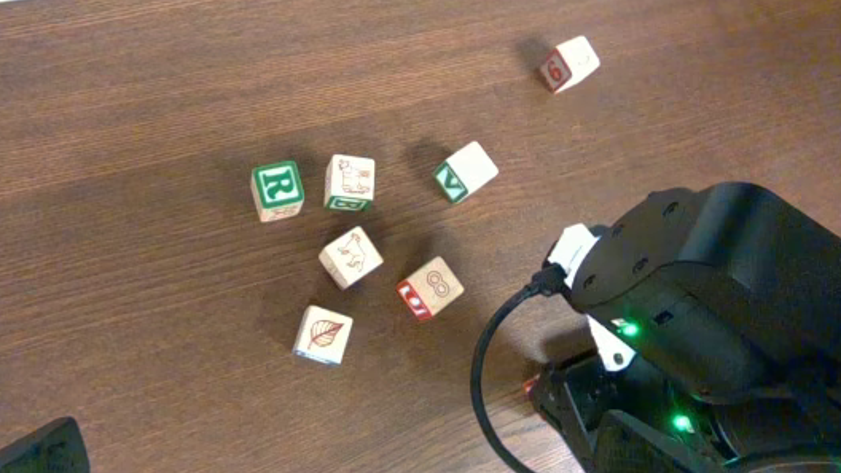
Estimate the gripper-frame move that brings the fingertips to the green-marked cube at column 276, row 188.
Left: 4.5 cm; down: 3.8 cm; forward: 26.4 cm

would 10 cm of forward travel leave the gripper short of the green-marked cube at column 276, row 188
Yes

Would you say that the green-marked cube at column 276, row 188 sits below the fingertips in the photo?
No

